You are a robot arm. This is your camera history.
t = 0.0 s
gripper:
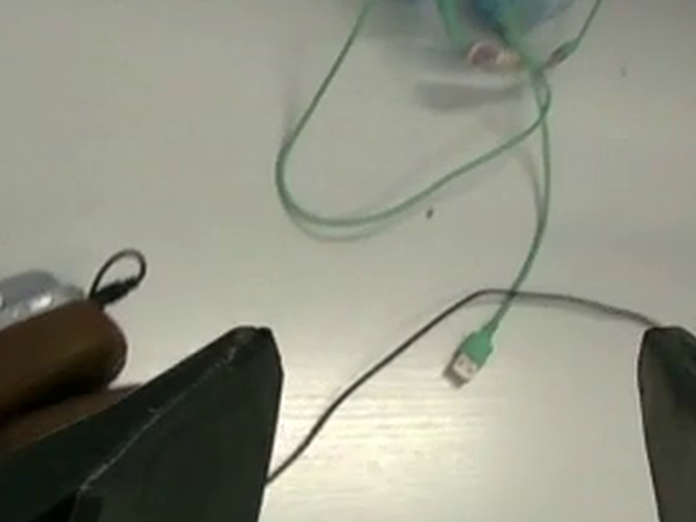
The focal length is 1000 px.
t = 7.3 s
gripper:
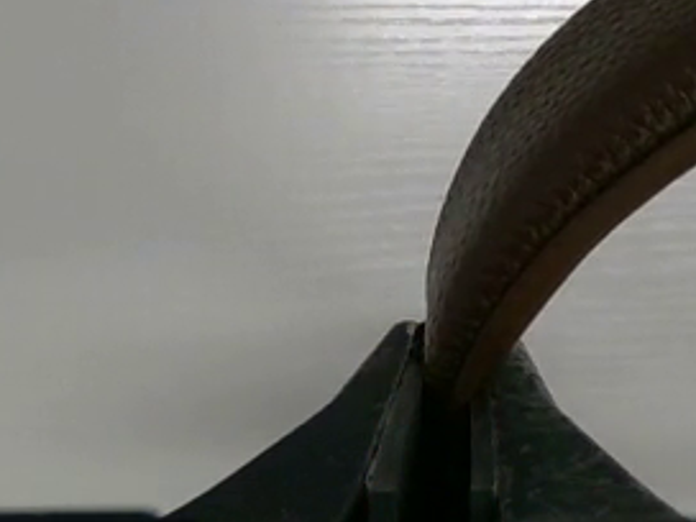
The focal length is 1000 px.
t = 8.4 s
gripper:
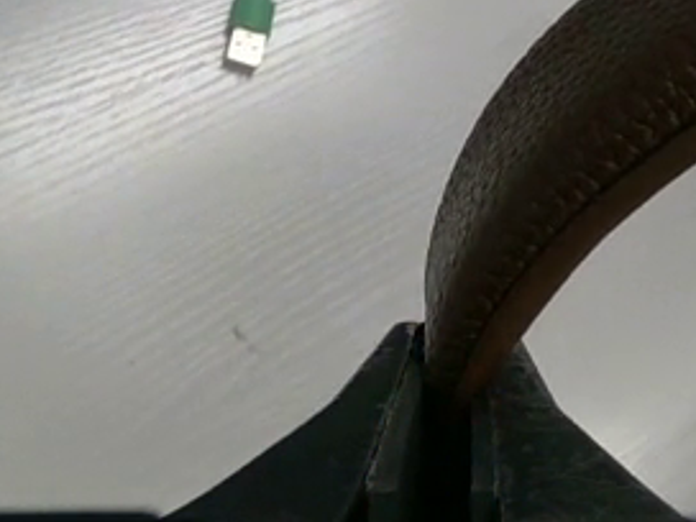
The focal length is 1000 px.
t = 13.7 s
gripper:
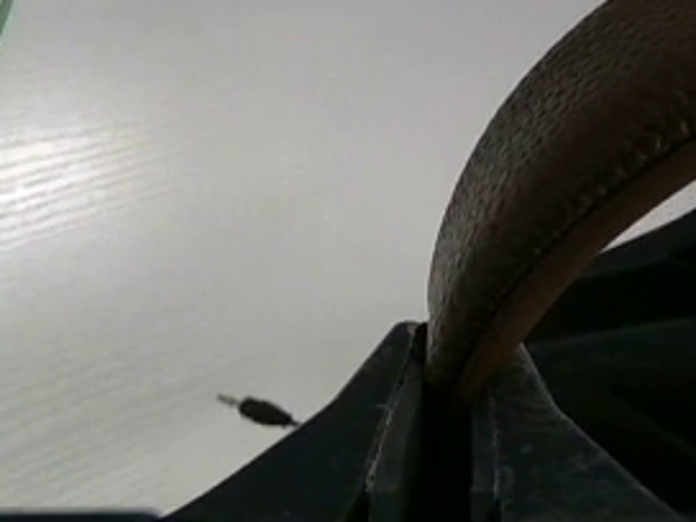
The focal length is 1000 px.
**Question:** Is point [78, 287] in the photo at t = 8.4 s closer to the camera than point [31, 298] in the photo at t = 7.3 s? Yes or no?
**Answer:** No

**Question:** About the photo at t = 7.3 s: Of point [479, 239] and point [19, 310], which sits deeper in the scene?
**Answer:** Point [19, 310]

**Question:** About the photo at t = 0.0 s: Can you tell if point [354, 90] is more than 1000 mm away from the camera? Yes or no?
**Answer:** No

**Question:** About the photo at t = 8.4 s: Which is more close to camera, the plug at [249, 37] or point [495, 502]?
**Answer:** Point [495, 502]

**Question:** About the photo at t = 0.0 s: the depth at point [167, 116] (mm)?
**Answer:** 524 mm

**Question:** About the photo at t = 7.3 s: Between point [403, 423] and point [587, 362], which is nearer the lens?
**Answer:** Point [403, 423]

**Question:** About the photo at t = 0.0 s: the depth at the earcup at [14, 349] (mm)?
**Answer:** 381 mm

